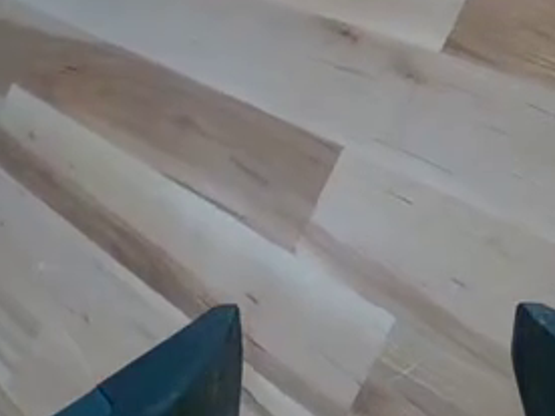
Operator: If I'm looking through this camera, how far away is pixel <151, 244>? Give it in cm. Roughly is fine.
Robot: 29 cm
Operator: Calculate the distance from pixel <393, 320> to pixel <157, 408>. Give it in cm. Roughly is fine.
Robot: 15 cm
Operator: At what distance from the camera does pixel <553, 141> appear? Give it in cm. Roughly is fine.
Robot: 19 cm
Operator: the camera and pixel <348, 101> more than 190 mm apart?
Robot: yes
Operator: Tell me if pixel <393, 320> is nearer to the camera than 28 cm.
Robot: yes
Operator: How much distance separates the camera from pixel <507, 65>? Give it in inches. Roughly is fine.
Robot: 8 in
